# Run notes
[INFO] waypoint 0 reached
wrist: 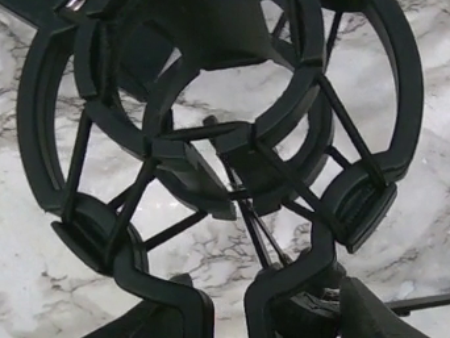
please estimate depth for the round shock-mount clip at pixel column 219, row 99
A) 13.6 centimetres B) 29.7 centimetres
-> B
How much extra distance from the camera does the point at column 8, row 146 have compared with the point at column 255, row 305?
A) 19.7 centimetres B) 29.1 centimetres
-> A
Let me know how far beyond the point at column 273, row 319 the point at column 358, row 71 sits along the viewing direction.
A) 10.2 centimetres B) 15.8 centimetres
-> B
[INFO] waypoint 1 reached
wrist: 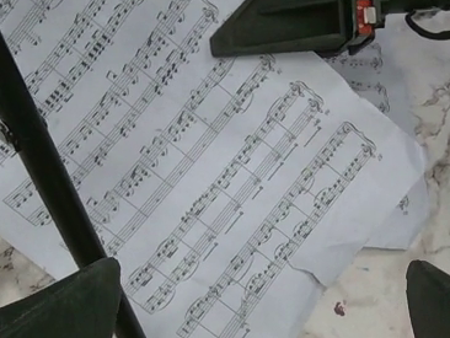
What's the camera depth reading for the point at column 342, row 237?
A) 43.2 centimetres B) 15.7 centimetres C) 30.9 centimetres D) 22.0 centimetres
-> C
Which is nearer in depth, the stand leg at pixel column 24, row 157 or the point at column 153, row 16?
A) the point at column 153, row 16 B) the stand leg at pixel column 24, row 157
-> B
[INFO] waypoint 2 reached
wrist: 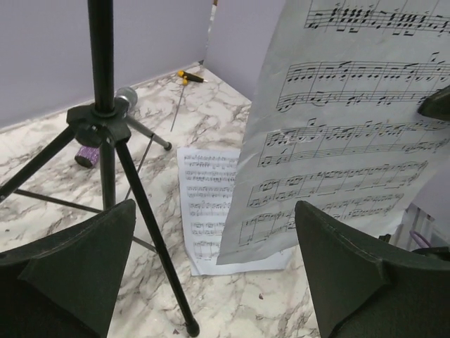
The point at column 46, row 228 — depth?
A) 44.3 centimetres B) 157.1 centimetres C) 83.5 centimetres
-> A
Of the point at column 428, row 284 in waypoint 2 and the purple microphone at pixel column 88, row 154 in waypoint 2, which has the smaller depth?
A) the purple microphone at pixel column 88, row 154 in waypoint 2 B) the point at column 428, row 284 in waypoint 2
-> B
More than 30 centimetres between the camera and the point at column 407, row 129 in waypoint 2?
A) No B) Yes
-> A
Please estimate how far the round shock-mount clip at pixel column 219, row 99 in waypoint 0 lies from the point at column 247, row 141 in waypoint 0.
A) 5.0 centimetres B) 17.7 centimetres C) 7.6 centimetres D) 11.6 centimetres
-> B
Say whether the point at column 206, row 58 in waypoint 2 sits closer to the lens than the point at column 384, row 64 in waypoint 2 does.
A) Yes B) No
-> B
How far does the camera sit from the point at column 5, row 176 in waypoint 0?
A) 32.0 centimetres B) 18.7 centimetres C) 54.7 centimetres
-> A
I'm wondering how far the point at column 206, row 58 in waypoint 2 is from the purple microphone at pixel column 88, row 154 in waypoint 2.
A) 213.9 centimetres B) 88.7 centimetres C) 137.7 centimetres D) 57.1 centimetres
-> D
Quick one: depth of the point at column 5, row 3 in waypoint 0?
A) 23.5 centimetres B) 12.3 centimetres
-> A
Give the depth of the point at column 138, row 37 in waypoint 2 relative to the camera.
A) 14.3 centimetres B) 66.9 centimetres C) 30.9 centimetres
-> B
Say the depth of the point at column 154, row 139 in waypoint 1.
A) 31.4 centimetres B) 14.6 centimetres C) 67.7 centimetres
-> A
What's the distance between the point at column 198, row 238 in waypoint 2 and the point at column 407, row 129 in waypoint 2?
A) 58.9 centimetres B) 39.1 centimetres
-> B
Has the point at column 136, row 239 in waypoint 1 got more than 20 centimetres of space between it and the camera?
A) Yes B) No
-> A
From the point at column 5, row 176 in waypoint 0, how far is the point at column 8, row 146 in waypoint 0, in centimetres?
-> 1.8 centimetres
